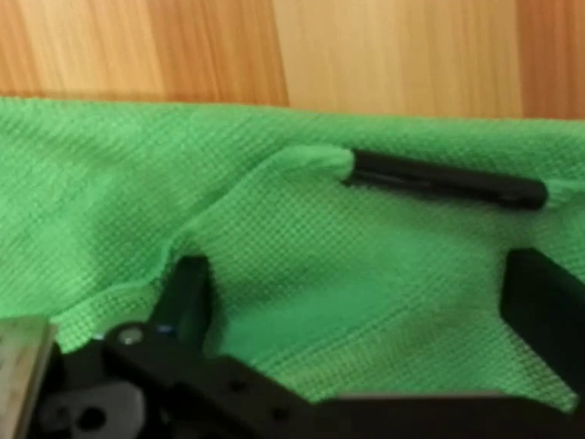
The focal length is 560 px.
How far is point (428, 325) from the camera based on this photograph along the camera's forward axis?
0.162 meters

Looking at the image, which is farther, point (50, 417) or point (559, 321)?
point (559, 321)

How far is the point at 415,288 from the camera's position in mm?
160

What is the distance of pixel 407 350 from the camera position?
0.163m

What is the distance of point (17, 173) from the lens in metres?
0.150

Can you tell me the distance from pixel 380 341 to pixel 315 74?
7.7 cm

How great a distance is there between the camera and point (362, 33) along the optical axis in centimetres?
15.5

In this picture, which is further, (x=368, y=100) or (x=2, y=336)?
(x=368, y=100)

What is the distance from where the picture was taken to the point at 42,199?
0.152 m

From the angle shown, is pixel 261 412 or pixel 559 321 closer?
pixel 261 412

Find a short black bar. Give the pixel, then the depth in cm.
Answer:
(445, 179), 15.0 cm

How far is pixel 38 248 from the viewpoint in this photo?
0.500 ft

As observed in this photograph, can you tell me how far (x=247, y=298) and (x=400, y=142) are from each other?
61 mm

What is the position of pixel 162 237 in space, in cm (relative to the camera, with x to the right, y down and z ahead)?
(-3.6, 0.5, 15.6)

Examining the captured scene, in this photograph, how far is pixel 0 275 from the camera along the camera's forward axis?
154mm

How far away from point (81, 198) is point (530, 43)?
132 mm

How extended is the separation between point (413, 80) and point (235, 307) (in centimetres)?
8.1

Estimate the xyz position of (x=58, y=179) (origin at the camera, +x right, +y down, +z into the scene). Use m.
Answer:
(-0.064, -0.011, 0.151)
